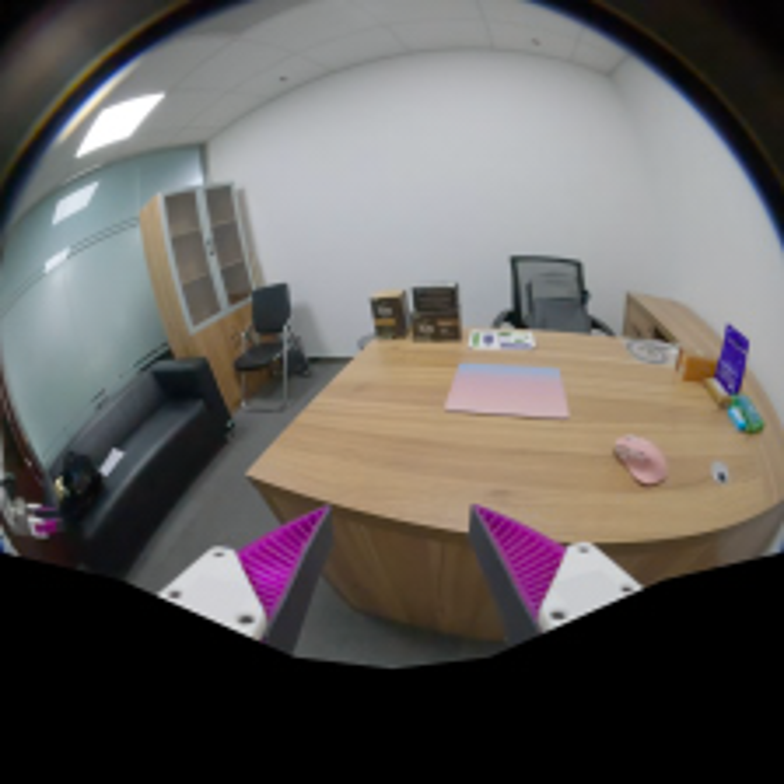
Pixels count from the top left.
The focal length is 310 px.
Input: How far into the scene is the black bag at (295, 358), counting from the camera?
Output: 255.8 centimetres or so.
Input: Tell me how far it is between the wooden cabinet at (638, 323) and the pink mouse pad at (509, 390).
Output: The distance is about 115.9 centimetres.
